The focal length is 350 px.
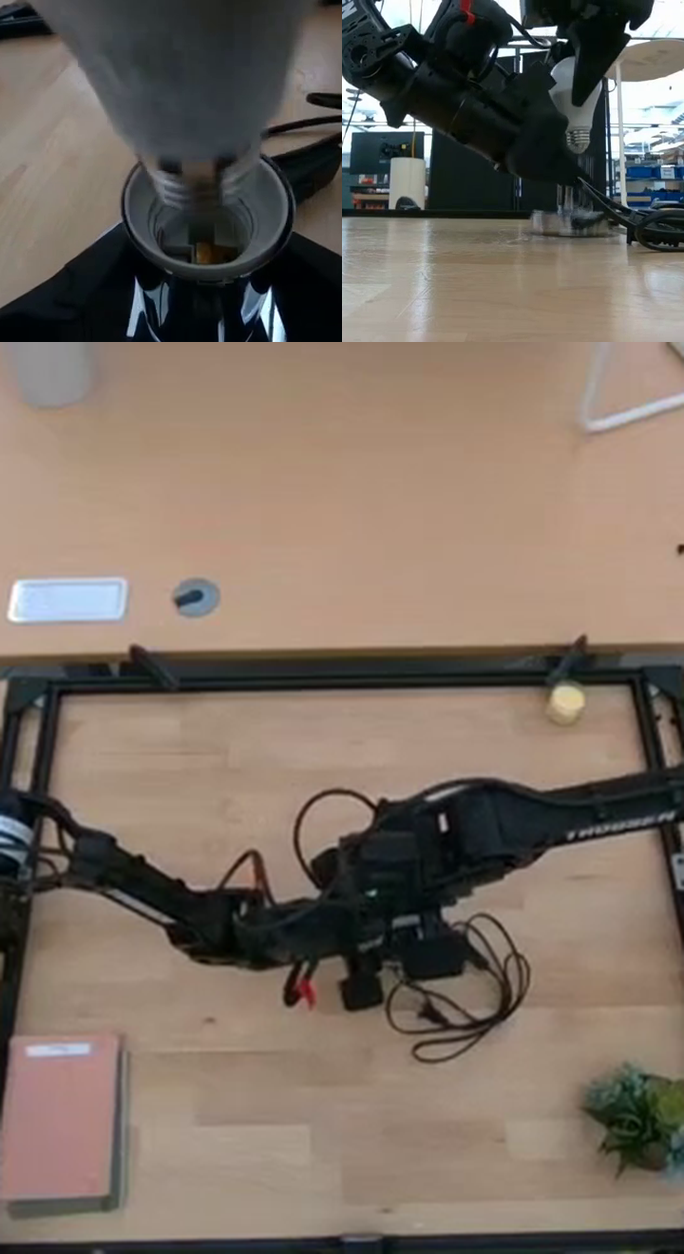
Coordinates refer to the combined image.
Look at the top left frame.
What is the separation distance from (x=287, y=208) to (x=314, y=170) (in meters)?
0.110

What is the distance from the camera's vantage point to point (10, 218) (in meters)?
0.224

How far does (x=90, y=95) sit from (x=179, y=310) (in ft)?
0.894

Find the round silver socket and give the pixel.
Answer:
[208,224]

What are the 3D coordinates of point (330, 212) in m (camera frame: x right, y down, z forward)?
(0.084, 0.022, 0.184)

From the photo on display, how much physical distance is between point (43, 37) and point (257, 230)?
0.479 m

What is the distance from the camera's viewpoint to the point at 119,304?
0.269ft

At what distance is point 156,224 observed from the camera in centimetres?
8.3

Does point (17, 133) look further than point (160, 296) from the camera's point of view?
Yes

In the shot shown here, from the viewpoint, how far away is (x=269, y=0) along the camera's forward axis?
4.0 cm

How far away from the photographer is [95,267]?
74 mm

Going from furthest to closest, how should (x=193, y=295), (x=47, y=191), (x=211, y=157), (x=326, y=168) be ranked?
(x=47, y=191)
(x=326, y=168)
(x=193, y=295)
(x=211, y=157)

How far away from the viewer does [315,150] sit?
0.186m

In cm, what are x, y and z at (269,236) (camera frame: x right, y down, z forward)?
(2.2, 1.4, 7.7)

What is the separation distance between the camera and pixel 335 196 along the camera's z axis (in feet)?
0.627

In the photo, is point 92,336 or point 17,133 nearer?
point 92,336

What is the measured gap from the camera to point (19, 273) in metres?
0.191
